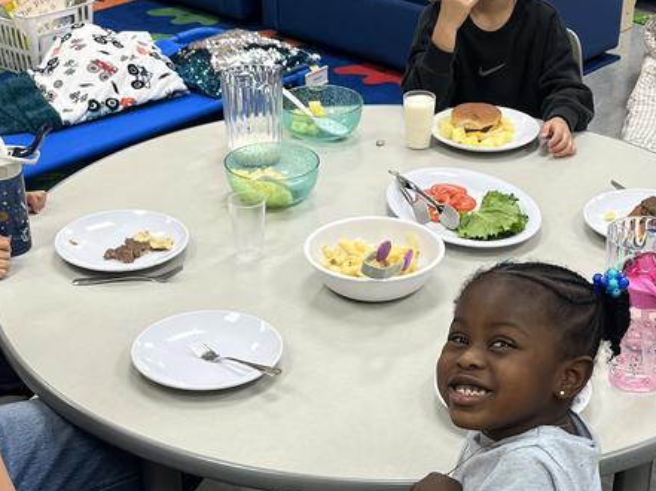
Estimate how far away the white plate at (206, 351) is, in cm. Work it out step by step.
Edges: (129, 351), (284, 350)
Real size ~ 23.0 cm
Size in the image = sqrt((284 - 129)**2 + (351 - 350)**2) = 155 px
Focal length ~ 1190 px
Depth = focal length * real size / size in the image = 1190 * 23.0 / 155 = 176.6 cm
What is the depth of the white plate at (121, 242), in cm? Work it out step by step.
Edges: (53, 244), (189, 237)
Real size ~ 23.8 cm
Size in the image = sqrt((189 - 53)**2 + (244 - 237)**2) = 136 px
Depth = focal length * real size / size in the image = 1190 * 23.8 / 136 = 208.2 cm
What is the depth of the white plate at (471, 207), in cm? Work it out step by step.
Edges: (387, 189), (541, 227)
Real size ~ 29.6 cm
Size in the image = sqrt((541 - 387)**2 + (227 - 189)**2) = 159 px
Depth = focal length * real size / size in the image = 1190 * 29.6 / 159 = 221.5 cm
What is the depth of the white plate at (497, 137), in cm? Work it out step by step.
Edges: (432, 129), (539, 129)
Real size ~ 22.5 cm
Size in the image = 539 - 432 = 107 px
Depth = focal length * real size / size in the image = 1190 * 22.5 / 107 = 250.2 cm
